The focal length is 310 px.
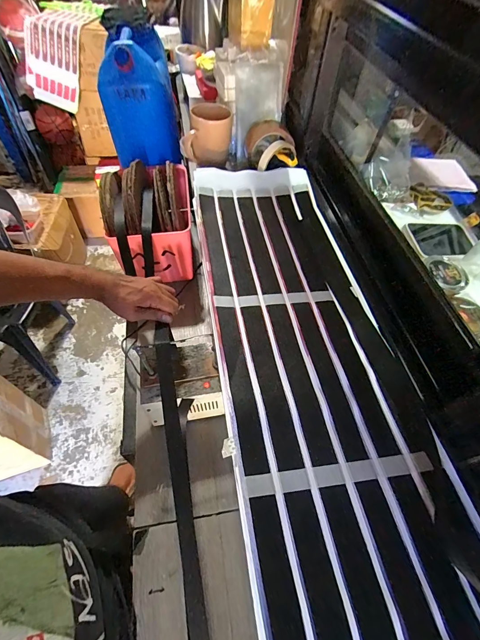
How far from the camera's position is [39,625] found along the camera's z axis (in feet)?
0.734

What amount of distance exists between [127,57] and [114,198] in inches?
12.05

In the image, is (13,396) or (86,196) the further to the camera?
(86,196)

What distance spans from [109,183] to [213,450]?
2.221ft

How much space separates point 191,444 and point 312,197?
520 millimetres

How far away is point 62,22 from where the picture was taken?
159.4cm

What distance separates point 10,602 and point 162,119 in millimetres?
1015

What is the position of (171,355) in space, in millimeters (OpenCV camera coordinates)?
(-134, 71, 589)

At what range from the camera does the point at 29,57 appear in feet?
5.504

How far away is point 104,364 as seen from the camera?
1.573 metres

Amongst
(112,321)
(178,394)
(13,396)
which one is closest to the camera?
(178,394)

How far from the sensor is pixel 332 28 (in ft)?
1.647

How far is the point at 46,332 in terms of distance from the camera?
1689mm

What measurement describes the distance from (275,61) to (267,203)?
28.6 cm

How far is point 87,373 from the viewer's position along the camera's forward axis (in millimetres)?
1539

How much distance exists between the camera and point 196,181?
0.554 m

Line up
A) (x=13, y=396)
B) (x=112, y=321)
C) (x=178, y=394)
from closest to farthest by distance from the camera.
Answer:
(x=178, y=394) < (x=13, y=396) < (x=112, y=321)

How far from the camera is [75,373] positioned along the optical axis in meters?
1.541

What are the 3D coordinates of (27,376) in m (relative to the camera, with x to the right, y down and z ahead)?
(-1.066, 0.286, 1.492)

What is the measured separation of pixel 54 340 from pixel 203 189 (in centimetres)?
151.3

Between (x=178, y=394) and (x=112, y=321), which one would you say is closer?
(x=178, y=394)

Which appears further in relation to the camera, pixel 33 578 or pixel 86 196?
pixel 86 196

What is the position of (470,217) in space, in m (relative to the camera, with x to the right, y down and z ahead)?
(0.496, -0.218, 0.702)
